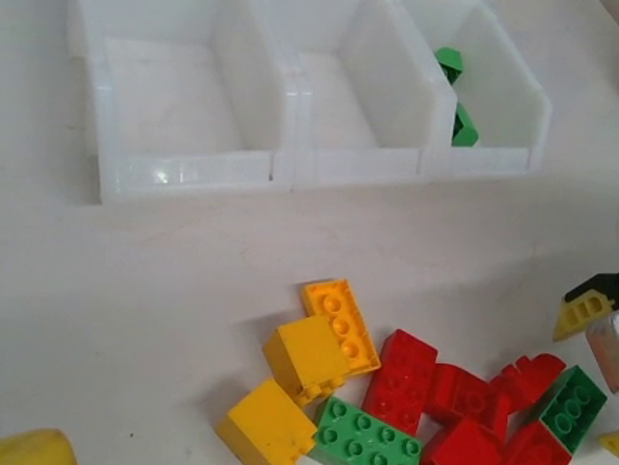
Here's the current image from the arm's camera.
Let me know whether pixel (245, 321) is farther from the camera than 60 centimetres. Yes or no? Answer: no
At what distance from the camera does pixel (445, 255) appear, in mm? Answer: 436 millimetres
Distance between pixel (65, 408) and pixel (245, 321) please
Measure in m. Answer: 0.109 metres
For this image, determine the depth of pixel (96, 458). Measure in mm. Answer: 281 millimetres
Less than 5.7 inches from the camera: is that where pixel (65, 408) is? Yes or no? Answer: no
